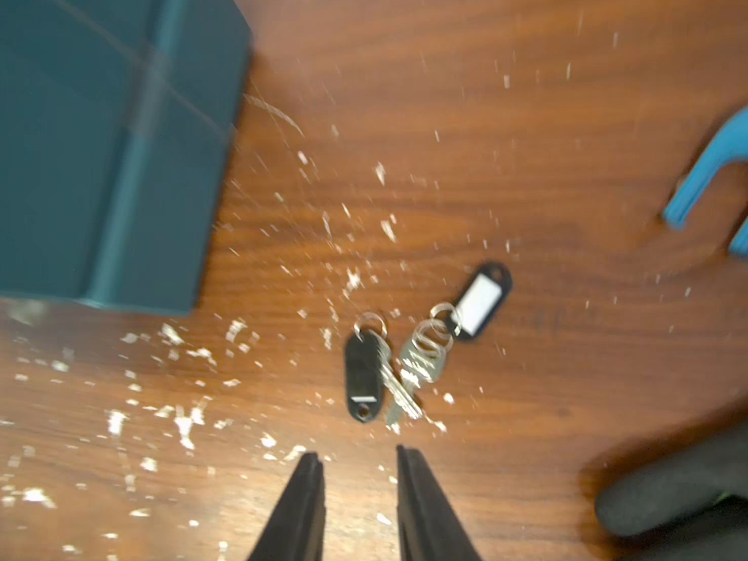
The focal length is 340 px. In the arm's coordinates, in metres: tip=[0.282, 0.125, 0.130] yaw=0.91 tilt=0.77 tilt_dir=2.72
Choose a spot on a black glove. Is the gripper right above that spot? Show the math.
Black glove: at (714, 494)
Going straight down, the gripper lands at: (393, 426)
Error right in the picture ≈ 0.143 m
Error up in the picture ≈ -0.022 m
Picture right, in the arm's axes = (cos(yaw), sin(yaw)) = (cos(0.91), sin(0.91)) = (0.614, 0.790)
Picture up, in the arm's axes = (-sin(yaw), cos(yaw)) = (-0.790, 0.614)
Move = error right · picture right + error up · picture up = 0.143 · (0.614, 0.790) + (-0.022) · (-0.790, 0.614) = (0.105, 0.099) m
Target = tip + move = (0.282, 0.125) + (0.105, 0.099) = (0.387, 0.224) m
Distance to move = √(0.105² + 0.099²) = 0.144 m
Lined up (within 0.02 m)? 0.144 ≥ 0.02, so no
